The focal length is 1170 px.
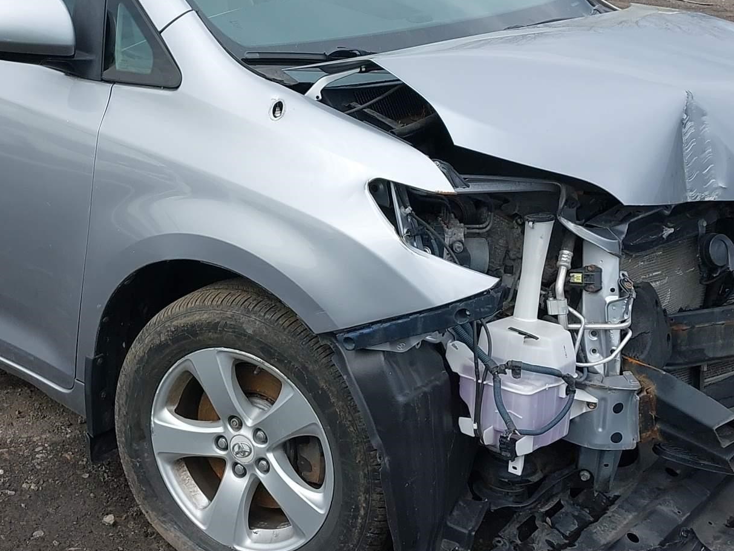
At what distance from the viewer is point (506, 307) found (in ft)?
9.30

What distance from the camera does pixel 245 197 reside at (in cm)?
272

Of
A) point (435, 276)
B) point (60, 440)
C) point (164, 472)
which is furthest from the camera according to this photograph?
point (60, 440)

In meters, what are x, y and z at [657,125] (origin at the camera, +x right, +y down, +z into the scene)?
(0.66, -0.35, 2.78)

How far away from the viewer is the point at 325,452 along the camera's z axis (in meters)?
2.76

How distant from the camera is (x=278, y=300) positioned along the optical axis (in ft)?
9.11

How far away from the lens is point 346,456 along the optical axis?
2.70 meters

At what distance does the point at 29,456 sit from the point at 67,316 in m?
0.69

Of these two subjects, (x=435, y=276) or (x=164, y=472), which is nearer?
(x=435, y=276)

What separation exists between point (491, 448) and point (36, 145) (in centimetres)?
140

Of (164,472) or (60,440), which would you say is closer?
(164,472)

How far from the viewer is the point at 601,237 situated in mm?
2782

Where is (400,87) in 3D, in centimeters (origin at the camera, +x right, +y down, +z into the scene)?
(8, -47, 293)

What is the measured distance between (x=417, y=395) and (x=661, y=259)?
881mm

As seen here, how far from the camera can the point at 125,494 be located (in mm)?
3427

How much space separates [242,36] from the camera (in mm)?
2965

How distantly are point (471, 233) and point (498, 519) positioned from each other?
2.72ft

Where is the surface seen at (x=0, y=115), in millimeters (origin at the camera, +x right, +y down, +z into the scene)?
(-1007, -438, 3114)

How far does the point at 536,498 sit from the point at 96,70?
1.53 metres

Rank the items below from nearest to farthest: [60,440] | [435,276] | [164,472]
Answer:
[435,276]
[164,472]
[60,440]

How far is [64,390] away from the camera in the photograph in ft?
10.6

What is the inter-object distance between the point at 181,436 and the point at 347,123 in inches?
37.0

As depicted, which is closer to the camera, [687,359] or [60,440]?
[687,359]
